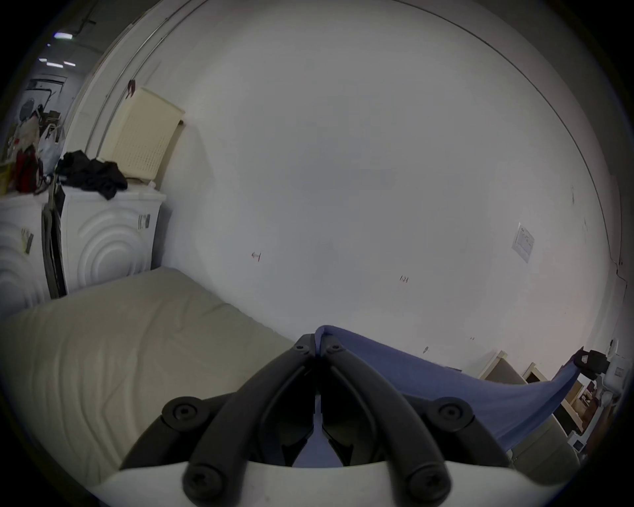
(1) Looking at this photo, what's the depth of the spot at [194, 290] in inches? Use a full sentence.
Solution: The spot at [194, 290] is at a depth of 30.1 inches.
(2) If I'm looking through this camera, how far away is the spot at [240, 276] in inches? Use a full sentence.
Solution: From where the picture was taken, the spot at [240, 276] is about 34.1 inches away.
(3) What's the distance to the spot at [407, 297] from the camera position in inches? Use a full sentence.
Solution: Measured from the camera, the spot at [407, 297] is 30.6 inches away.
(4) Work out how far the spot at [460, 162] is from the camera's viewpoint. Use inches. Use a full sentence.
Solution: The spot at [460, 162] lies at roughly 25.5 inches from the camera.
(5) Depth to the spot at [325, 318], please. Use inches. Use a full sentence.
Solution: Seen from the camera, the spot at [325, 318] lies at a depth of 32.9 inches.
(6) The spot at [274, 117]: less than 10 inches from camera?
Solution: Nope
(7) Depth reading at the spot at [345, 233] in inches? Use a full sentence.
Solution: Measured from the camera, the spot at [345, 233] is 30.4 inches away.
